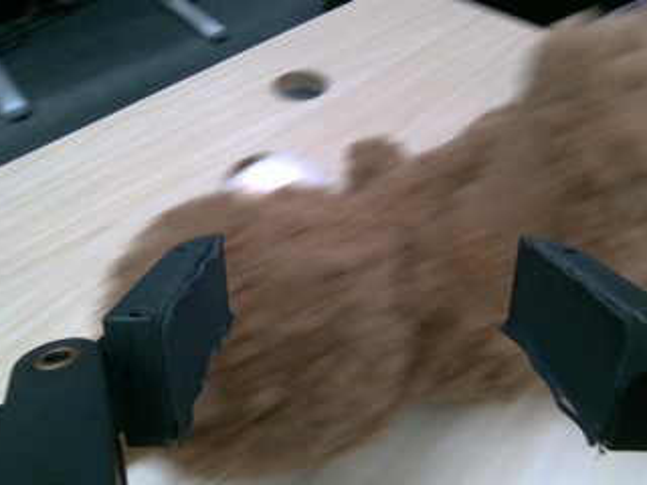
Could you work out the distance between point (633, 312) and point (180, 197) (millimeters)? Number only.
295

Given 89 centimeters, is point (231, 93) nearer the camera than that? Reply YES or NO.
YES.

